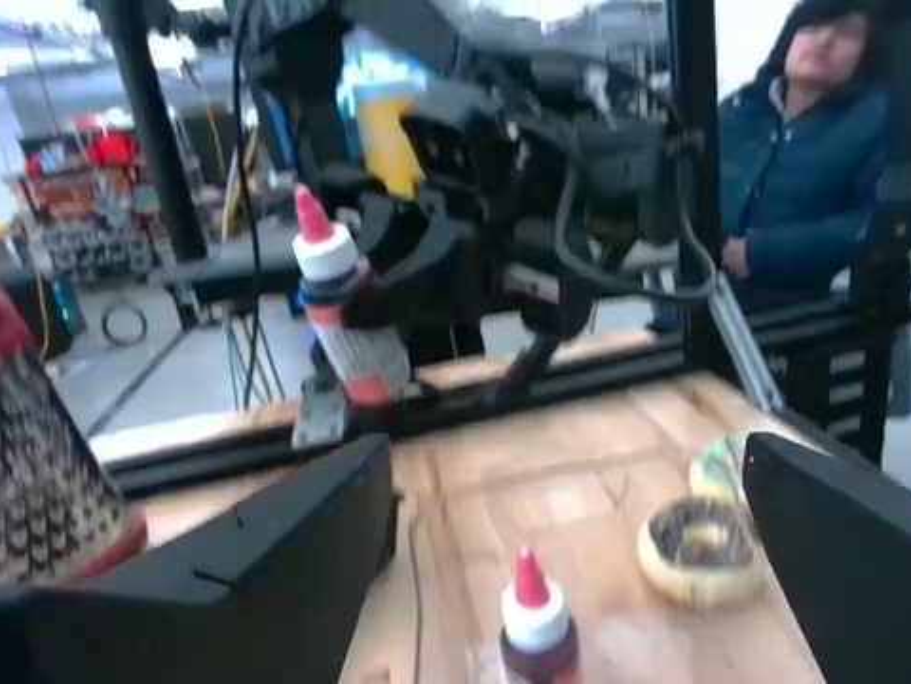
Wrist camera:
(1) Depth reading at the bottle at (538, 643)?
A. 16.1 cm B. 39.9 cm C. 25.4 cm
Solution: C.
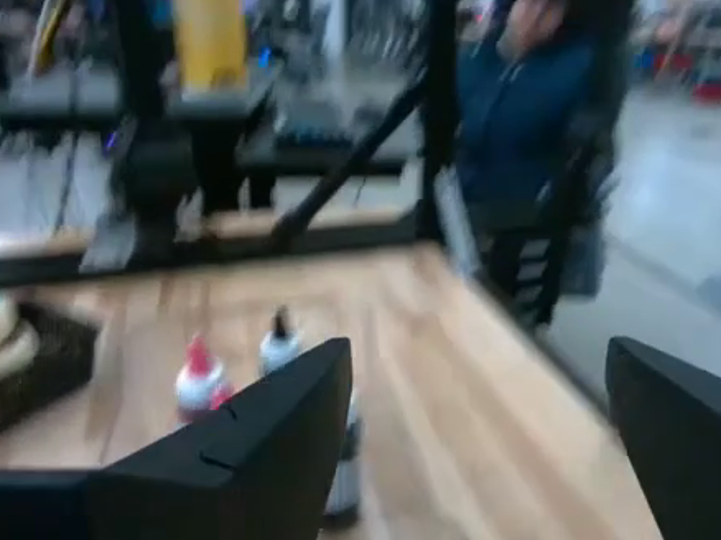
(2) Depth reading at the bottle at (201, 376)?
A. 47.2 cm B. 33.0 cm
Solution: B.
